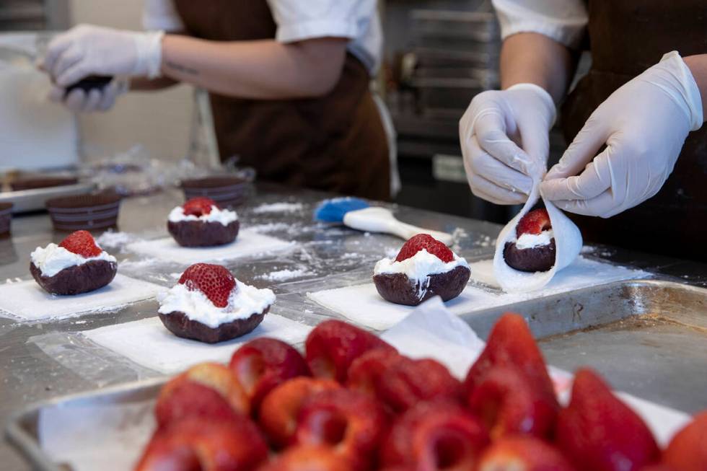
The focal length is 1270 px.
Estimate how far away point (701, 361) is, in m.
0.847
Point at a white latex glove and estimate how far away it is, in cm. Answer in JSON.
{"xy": [628, 142], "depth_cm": 95.6}
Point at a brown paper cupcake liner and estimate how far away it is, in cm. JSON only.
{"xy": [84, 211], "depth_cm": 125.9}
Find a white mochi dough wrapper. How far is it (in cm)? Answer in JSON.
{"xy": [561, 252], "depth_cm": 98.4}
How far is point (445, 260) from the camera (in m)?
0.942
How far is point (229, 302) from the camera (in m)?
0.878
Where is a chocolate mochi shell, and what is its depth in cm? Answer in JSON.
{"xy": [207, 332], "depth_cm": 86.3}
